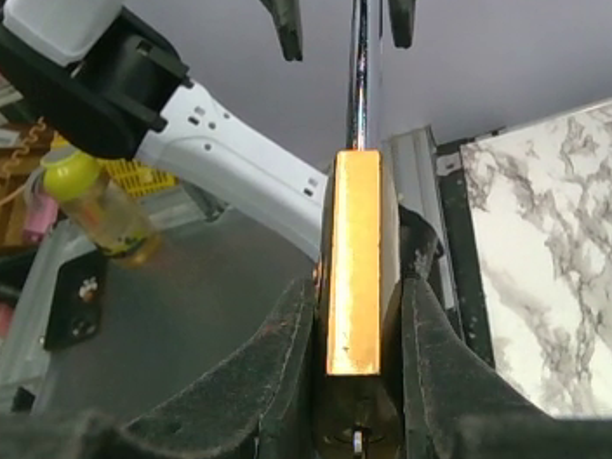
Does the camera see pixel (139, 360) at a greater distance than pixel (270, 405)? Write 1 for yes and 0 for no. Answer: 1
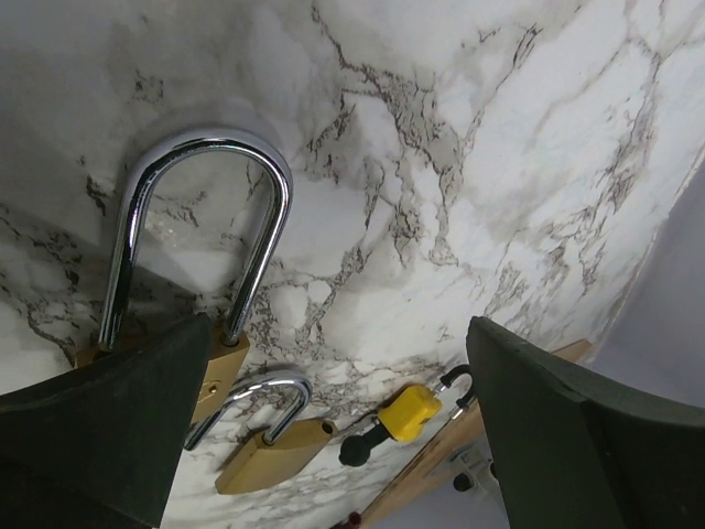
Does the camera see pixel (214, 455) at a greater distance than pixel (44, 116)? Write 1 for yes and 0 for no. Answer: 1
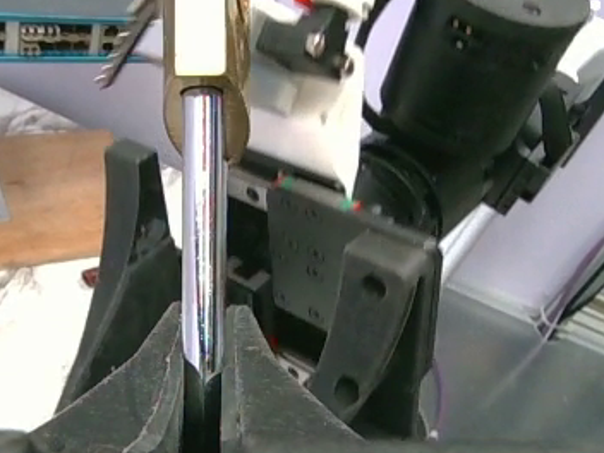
Does the camera see pixel (577, 48) at a greater distance than pixel (349, 316)? Write 1 for yes and 0 for no. Answer: 1
